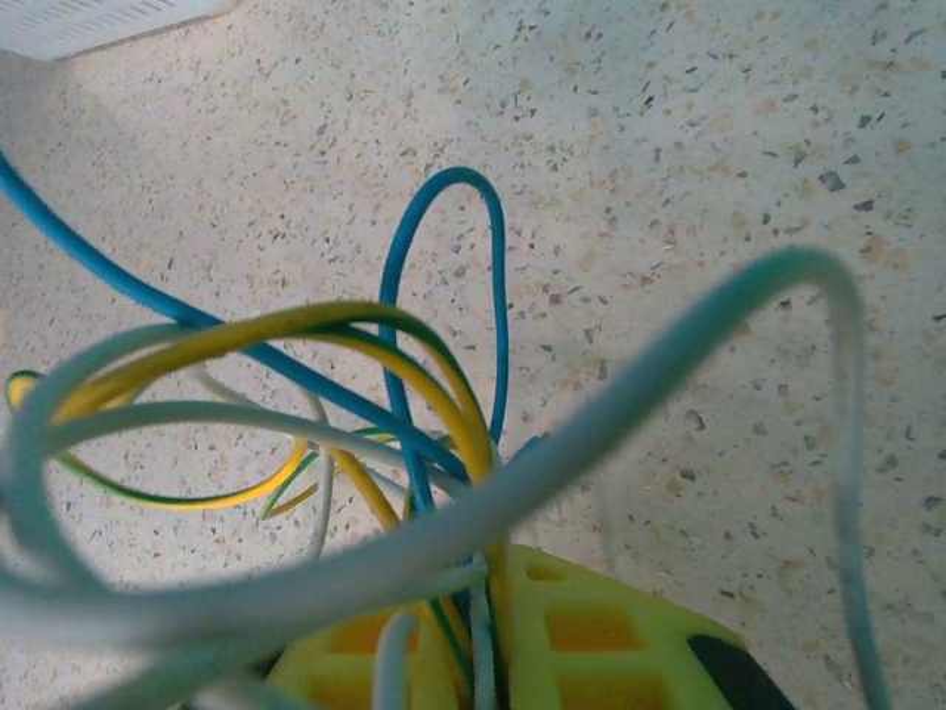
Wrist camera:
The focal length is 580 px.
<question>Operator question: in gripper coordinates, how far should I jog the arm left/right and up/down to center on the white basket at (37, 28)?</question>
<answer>217 mm to the left, 94 mm up</answer>
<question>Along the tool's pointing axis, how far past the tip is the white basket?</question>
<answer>255 mm</answer>
